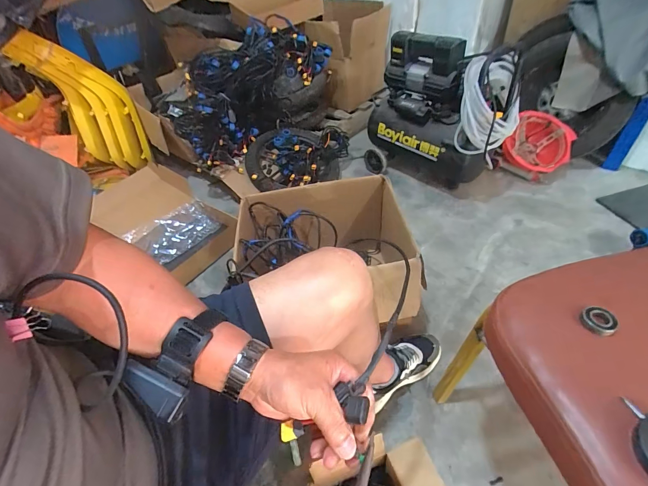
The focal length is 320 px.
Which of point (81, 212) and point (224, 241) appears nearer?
point (81, 212)

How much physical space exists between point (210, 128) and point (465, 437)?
1295mm

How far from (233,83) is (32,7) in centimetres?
61.1

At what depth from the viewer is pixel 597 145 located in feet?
3.890

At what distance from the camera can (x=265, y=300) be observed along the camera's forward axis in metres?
0.416

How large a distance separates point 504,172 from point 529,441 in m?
0.976

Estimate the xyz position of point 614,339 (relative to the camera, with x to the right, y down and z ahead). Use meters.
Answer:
(0.336, 0.111, 0.375)

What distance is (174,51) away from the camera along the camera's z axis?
1.482m

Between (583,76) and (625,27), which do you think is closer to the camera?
(625,27)

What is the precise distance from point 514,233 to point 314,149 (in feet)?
2.517

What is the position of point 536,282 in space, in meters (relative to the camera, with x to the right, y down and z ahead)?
(0.283, 0.053, 0.432)

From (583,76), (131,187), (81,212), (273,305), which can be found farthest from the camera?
(131,187)

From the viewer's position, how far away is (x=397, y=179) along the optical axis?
1343 millimetres

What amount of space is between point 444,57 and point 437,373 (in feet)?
3.057

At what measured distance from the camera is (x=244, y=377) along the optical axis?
0.303 metres

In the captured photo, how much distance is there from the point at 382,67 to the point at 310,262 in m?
1.507

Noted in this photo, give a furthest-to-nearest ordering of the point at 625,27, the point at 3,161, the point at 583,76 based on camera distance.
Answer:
1. the point at 583,76
2. the point at 625,27
3. the point at 3,161

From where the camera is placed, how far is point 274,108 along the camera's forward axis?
1.391m

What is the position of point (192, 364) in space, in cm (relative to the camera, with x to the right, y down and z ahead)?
(-12.6, 11.7, 31.1)

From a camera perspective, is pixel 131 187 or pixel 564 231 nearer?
pixel 564 231

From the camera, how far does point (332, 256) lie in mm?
441

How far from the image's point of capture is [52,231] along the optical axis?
263 millimetres

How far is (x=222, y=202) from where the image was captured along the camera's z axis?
1.338 metres
